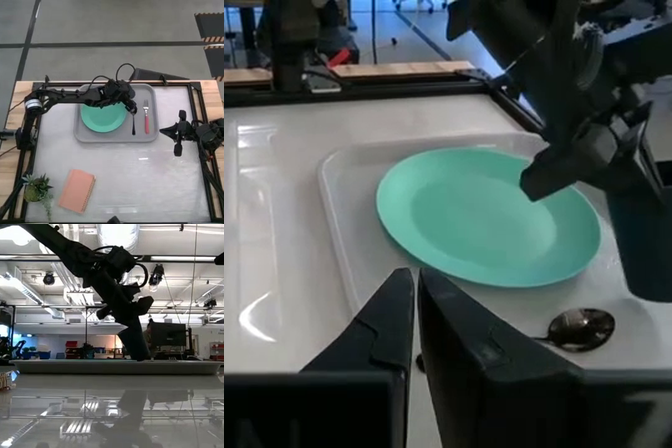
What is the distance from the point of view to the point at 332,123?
0.603 meters

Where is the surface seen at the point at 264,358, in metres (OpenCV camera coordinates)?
(-0.142, 0.105, 0.296)

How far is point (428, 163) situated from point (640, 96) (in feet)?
0.869

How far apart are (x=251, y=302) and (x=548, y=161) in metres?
0.266

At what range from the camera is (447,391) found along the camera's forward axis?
3.03 inches

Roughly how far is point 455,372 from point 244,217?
0.412m

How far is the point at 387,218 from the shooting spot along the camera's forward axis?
1.393 feet

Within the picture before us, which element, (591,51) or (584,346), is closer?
(591,51)

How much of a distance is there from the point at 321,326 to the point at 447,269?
0.408 feet

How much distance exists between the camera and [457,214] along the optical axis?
1.531ft

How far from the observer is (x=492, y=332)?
0.071 m

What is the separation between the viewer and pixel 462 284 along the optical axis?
39.2 centimetres

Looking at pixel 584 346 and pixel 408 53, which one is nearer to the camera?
pixel 584 346

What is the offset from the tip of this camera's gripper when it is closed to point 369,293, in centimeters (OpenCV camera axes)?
(-6.5, 4.5, 25.4)

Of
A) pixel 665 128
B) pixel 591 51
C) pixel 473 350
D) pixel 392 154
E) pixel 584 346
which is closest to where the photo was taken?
pixel 473 350

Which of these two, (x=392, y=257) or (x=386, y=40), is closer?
(x=392, y=257)

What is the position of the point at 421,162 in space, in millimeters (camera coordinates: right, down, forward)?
(-35, -78, 514)

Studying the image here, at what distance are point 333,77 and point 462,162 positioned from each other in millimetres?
301

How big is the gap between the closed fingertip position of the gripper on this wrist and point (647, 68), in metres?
0.243

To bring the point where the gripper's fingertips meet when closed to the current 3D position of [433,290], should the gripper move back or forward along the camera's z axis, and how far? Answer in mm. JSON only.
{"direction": "back", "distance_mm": 20}

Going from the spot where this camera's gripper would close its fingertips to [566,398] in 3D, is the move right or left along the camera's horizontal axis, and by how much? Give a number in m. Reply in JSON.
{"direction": "right", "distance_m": 0.018}

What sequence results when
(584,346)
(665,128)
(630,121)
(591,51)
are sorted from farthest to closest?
(665,128) → (584,346) → (630,121) → (591,51)

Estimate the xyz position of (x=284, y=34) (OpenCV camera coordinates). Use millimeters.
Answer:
(-242, -283, 567)

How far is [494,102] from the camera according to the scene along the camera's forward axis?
743mm

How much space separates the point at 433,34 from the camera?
3325 millimetres

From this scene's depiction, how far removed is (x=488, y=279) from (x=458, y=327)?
310 mm

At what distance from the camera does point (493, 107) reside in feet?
2.386
